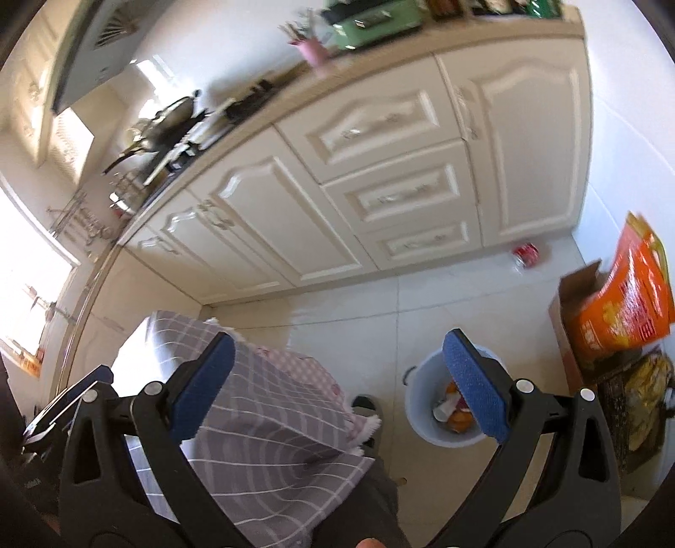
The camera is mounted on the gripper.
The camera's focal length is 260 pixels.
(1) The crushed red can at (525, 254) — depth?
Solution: 0.772 m
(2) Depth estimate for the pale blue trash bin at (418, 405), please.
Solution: 0.556 m
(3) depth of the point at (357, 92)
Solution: 0.480 m
